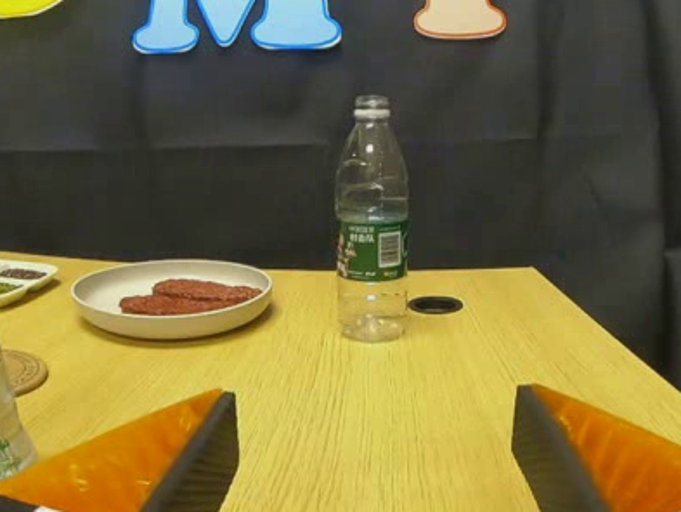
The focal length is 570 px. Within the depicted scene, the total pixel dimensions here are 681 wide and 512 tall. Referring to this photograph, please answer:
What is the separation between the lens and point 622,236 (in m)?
0.781

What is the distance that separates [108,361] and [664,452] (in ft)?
1.312

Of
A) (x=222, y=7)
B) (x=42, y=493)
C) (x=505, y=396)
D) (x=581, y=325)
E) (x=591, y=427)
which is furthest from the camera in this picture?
(x=222, y=7)

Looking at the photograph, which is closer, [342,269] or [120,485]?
[120,485]

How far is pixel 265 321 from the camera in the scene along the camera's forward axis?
1.690 ft

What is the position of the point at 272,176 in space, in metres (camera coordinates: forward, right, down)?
(0.787, -0.096, -0.126)

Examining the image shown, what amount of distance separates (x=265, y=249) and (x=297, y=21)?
0.376m

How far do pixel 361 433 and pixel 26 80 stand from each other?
2.551 feet

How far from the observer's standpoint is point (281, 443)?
0.306 meters

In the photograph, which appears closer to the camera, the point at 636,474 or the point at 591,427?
the point at 636,474

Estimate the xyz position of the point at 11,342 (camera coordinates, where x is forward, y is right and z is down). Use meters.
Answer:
(0.429, -0.283, 0.096)

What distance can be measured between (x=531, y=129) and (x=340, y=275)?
0.479 metres

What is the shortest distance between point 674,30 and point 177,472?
0.920m

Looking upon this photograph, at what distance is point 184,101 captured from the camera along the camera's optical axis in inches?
30.02

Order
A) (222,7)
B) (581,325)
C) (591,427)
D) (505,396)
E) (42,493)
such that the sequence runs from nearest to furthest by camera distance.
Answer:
(42,493) < (591,427) < (505,396) < (581,325) < (222,7)

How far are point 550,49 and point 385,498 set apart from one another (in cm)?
74.5

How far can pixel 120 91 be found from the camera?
75.7cm

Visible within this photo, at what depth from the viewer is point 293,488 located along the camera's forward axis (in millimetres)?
262

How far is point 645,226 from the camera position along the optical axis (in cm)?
77.4

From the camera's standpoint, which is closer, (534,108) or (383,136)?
(383,136)

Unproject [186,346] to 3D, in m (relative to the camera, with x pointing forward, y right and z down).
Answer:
(0.451, -0.126, 0.087)

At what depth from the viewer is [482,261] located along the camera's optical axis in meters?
0.805

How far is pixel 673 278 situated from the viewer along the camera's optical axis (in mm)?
786
